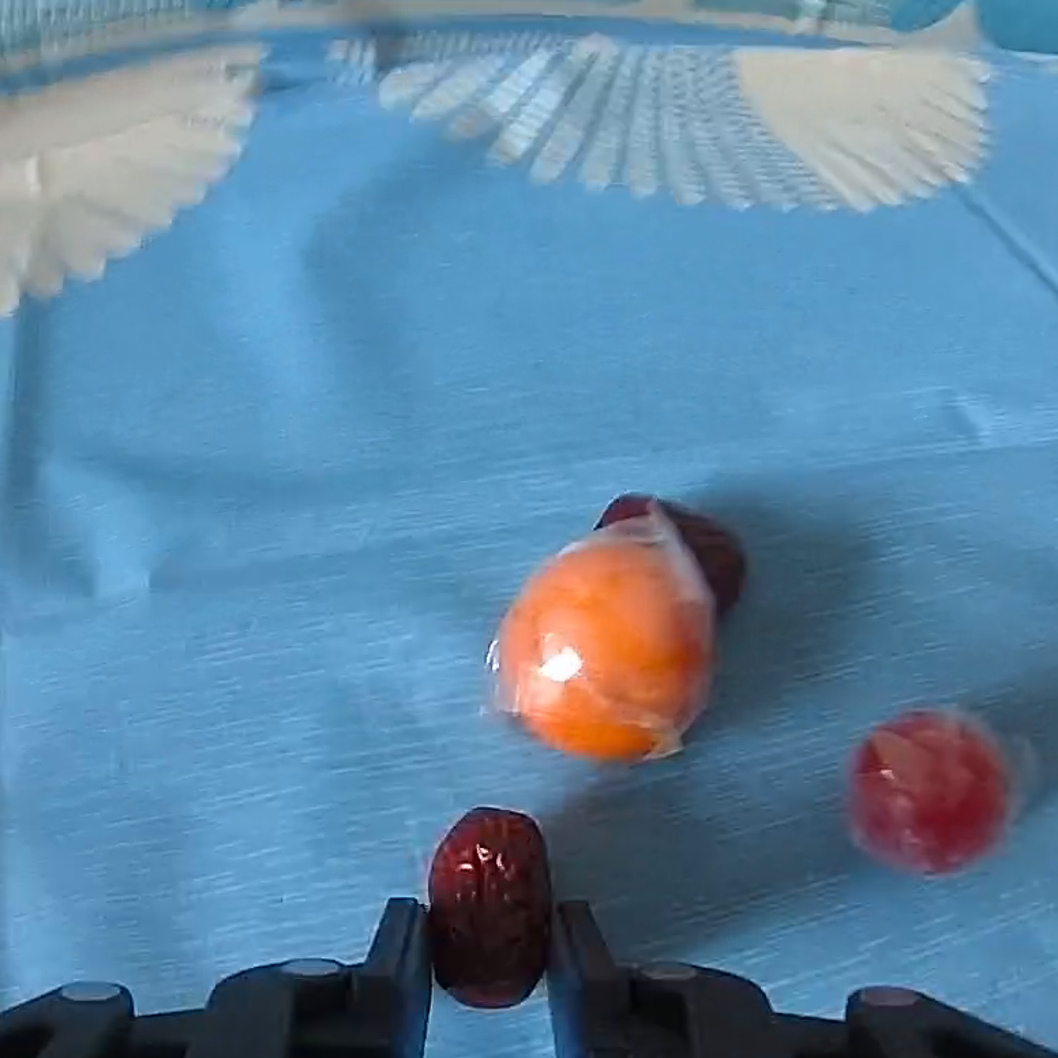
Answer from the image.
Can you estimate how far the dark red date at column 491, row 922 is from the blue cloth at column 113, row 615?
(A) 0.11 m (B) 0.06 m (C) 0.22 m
A
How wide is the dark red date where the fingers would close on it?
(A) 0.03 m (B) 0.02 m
B
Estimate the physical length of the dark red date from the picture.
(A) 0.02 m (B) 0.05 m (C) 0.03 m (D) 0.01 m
C
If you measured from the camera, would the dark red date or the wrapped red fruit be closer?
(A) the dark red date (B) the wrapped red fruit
A
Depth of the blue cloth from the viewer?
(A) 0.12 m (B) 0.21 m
B
